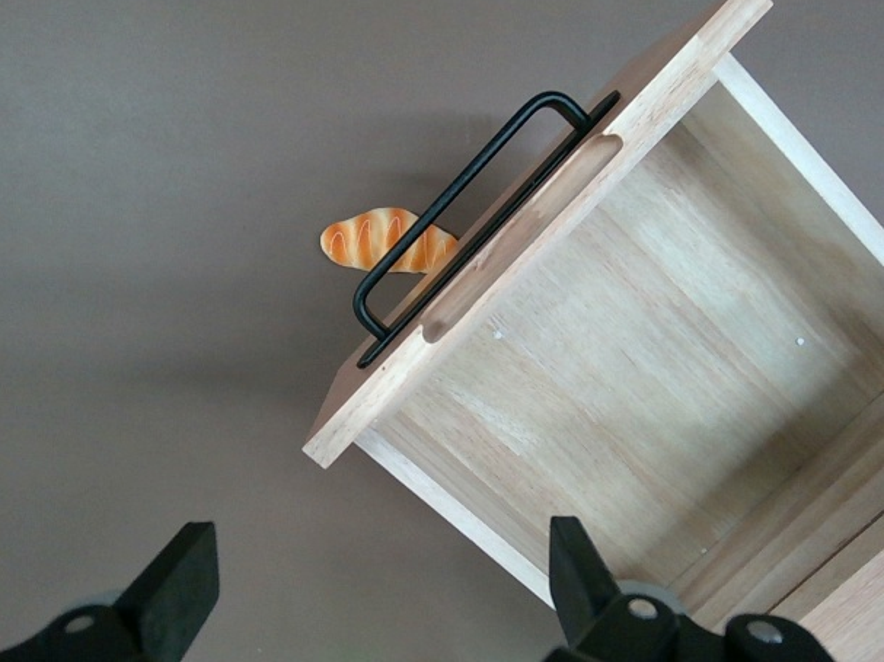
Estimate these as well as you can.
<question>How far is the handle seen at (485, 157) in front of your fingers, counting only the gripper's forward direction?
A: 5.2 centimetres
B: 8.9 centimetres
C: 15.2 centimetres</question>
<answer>C</answer>
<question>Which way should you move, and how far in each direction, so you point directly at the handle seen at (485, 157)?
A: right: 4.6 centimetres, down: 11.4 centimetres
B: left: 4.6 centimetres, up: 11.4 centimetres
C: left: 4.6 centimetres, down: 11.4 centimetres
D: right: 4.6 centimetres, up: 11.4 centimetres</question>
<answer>D</answer>
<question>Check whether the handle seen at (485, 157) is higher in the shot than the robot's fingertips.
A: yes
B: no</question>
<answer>A</answer>
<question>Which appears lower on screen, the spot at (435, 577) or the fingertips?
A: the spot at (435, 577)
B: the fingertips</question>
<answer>A</answer>
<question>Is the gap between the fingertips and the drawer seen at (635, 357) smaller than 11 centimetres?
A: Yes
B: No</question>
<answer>B</answer>
